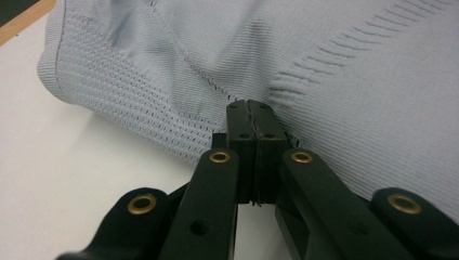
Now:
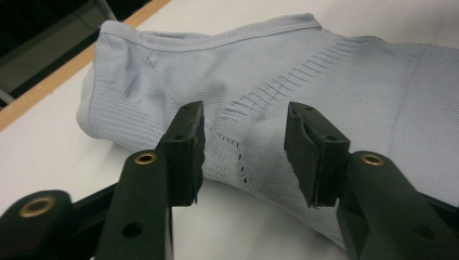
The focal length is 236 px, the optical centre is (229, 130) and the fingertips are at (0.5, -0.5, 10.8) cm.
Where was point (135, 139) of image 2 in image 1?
[129, 111]
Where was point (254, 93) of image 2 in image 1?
[313, 57]
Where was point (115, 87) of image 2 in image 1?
[96, 28]
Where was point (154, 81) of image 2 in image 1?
[154, 27]
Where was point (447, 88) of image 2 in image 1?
out of view
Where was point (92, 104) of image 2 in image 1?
[61, 52]
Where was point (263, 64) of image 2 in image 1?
[326, 8]
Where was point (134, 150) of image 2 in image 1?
[128, 127]
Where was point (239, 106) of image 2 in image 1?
[291, 78]
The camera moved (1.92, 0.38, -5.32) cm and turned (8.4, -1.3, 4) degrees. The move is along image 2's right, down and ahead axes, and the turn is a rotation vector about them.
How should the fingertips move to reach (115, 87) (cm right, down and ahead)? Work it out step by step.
Same point in image 1: (96, 28)
Lens distortion: small
Corrected for the turn = (96, 28) rotated by (-8.4, 1.3, -4) degrees = (104, 76)
Parallax in x = 104 − 115 = -11 px
Pixels from centre = 104 − 229 = -125 px
Depth = (focal length × move right − pixels from centre × move ahead) ÷ parallax = (236 × 1.92 − (-125) × (-5.32)) ÷ (-11) = (453.12 − 665) ÷ (-11) = -211.88 ÷ (-11) = 19.3 cm
Right of the camera = (x − centre x) × depth ÷ focal length = (115 − 229) × 19.3 ÷ 236 = -9.3 cm
Down from the camera = (y − centre y) × depth ÷ focal length = (87 − 130) × 19.3 ÷ 236 = -3.5 cm
Offset = (right, down, depth) − fingertips = (-9.3, -3.5, 19.3) − (0.5, -0.5, 10.8) = (-9.8, -3.0, 8.5) cm
Would the fingertips close on that exact spot? no
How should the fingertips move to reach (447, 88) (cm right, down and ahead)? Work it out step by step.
Same point in image 1: out of view, so can't triangulate
Depth by eye ≈ 14.9 cm
Right of the camera = (x − centre x) × depth ÷ focal length = (447 − 229) × 14.9 ÷ 236 = 13.8 cm
Down from the camera = (y − centre y) × depth ÷ focal length = (88 − 130) × 14.9 ÷ 236 = -2.7 cm
Offset = (right, down, depth) − fingertips = (13.8, -2.7, 14.9) − (0.5, -0.5, 10.8) = (13.3, -2.2, 4.1) cm
Would the fingertips close on that exact spot? no
